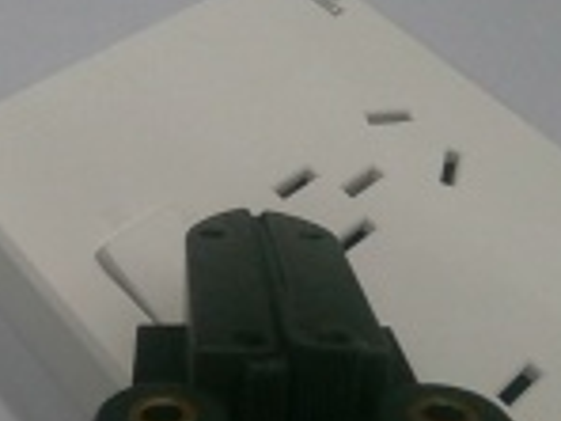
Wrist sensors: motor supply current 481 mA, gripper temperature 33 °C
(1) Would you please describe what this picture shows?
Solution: A dark gripper is seen from above a pale, flat surface with several small dark and grey rectangular pieces scattered on it.
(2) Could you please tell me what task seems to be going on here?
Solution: Possibly picking up small scattered pieces
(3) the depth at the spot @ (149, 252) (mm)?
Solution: ~119 mm
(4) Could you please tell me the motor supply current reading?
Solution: 481 mA
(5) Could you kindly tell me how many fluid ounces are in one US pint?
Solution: 16 fluid ounces
